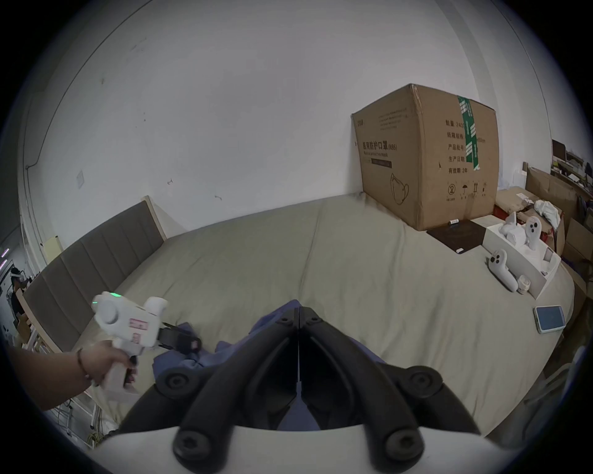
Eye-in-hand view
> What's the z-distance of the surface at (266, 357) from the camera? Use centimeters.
Roughly 6.2 centimeters
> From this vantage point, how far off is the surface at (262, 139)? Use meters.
Roughly 0.915 meters
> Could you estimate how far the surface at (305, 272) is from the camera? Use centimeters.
Roughly 47.2 centimeters
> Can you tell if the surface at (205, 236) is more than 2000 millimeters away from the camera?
No
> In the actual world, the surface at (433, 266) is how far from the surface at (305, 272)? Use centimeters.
Roughly 35.1 centimeters
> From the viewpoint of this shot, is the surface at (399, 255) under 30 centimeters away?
No
